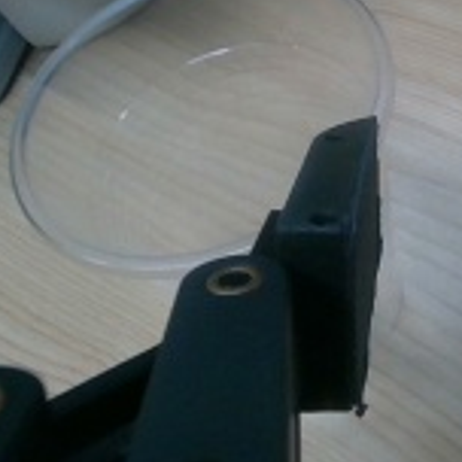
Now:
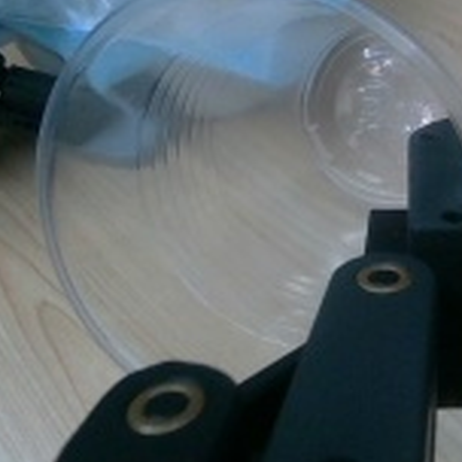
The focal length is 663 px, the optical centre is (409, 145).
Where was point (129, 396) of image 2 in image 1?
on the gripper
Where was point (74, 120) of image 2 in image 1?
moved
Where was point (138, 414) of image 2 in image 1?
on the gripper
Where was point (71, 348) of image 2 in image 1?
out of view
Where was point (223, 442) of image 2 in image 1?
on the gripper
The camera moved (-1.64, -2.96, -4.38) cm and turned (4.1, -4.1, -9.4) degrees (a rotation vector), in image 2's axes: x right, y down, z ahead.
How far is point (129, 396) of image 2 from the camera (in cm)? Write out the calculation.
Match in image 1: it moves with the camera, so can't triangulate
Estimated depth ≈ 5.7 cm
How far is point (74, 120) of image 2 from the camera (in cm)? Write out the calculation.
Match in image 1: it moved, so can't triangulate
Estimated depth ≈ 15.0 cm
